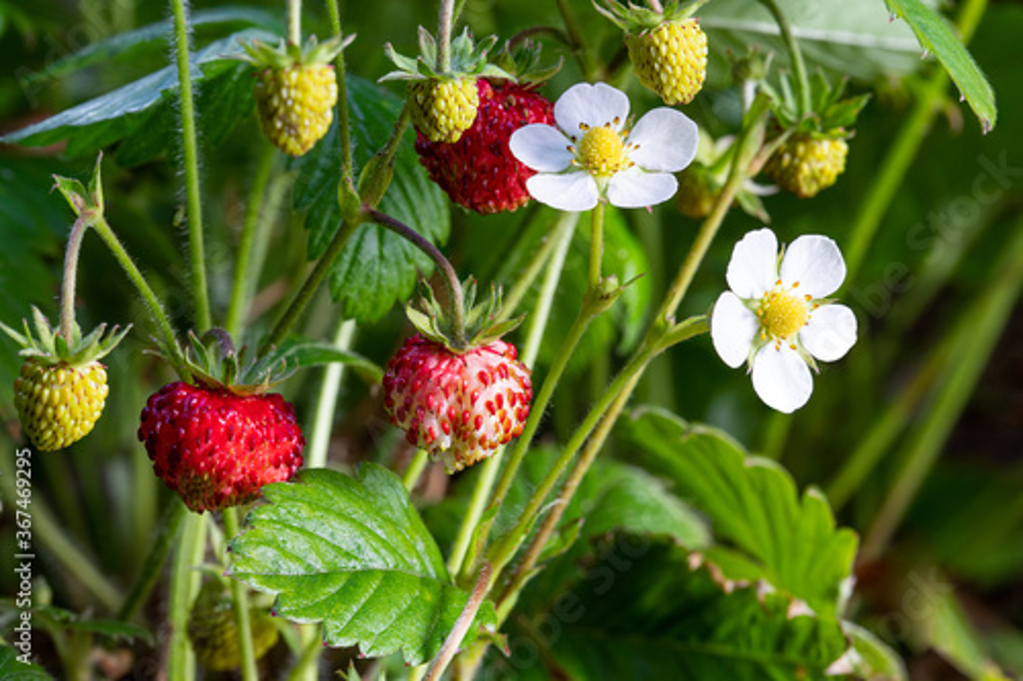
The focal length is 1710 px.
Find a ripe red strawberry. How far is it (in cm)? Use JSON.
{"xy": [219, 442], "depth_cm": 14.4}
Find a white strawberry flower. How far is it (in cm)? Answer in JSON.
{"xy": [604, 152], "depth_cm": 15.4}
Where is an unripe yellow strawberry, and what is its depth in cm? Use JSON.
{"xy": [60, 401], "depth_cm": 14.1}
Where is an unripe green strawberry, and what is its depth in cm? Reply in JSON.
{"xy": [295, 91], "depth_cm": 13.9}
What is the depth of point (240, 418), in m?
0.145
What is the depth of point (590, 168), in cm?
15.4
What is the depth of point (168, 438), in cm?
14.5
